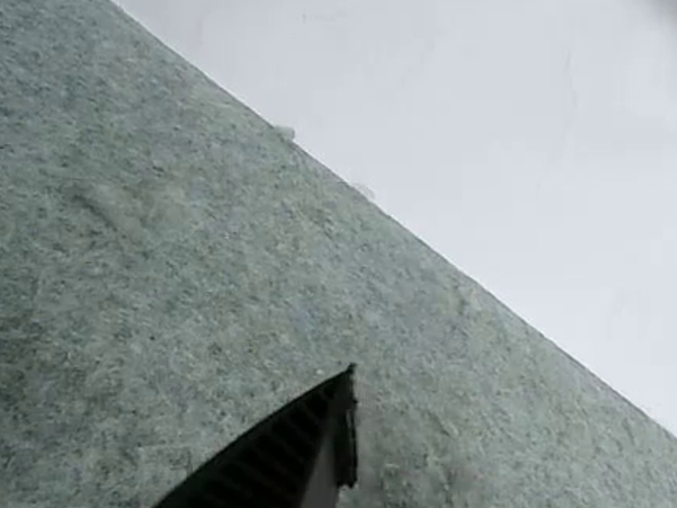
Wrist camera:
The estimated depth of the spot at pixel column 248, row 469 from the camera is 105 mm.
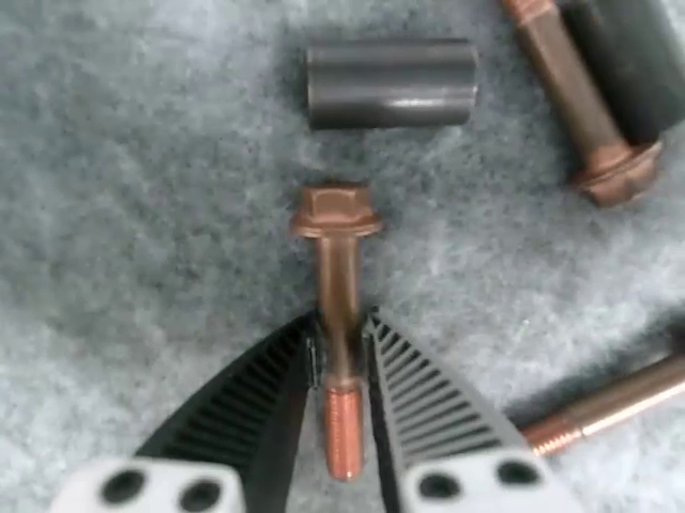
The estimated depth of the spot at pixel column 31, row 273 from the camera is 120 mm.
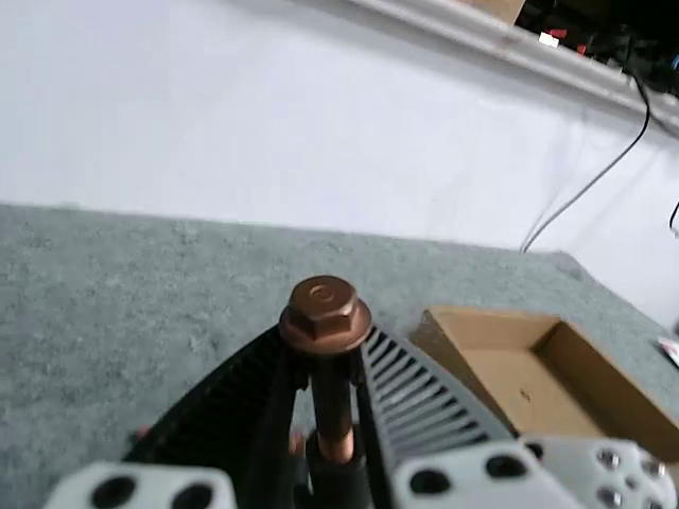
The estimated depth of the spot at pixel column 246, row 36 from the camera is 414 mm.
